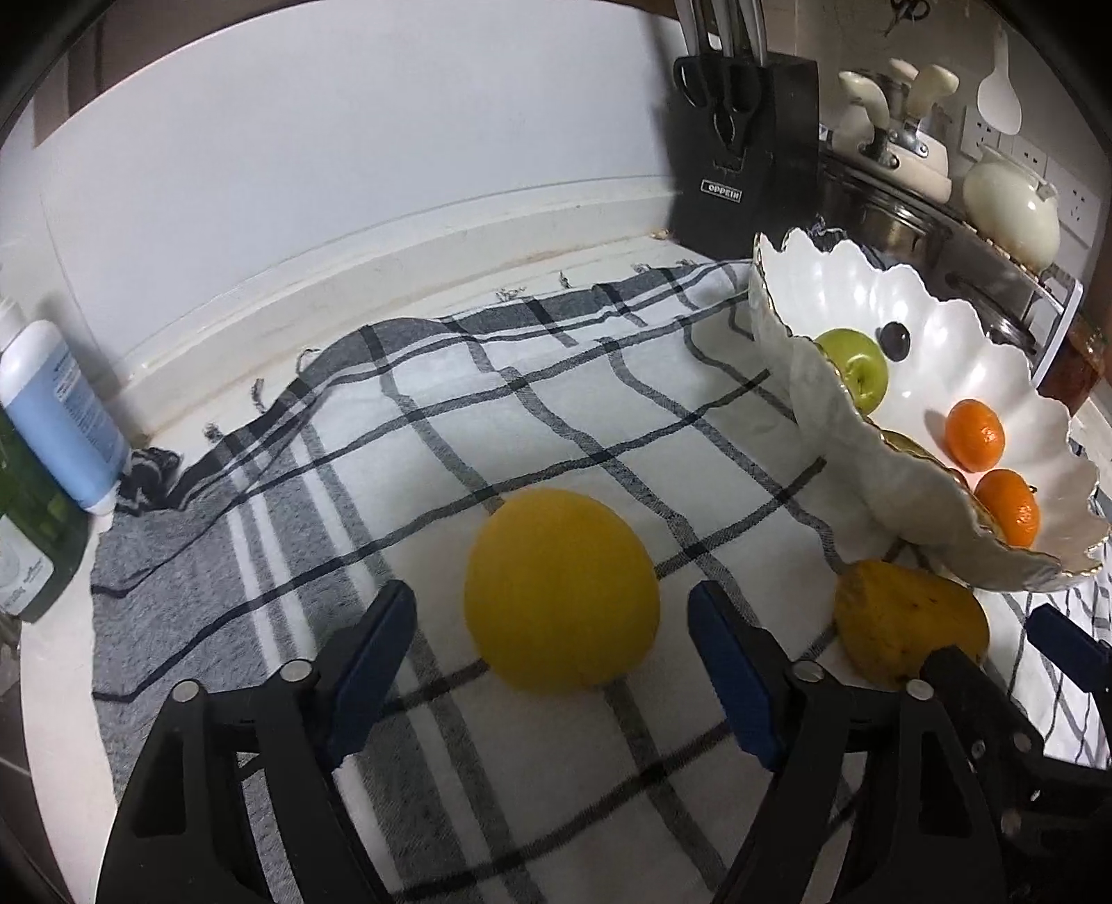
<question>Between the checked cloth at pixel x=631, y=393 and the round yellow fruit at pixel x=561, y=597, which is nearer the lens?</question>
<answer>round yellow fruit</answer>
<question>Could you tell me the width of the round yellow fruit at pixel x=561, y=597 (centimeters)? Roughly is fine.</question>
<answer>5</answer>
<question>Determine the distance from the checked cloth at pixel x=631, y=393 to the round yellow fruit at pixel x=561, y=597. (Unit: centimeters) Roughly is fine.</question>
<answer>14</answer>
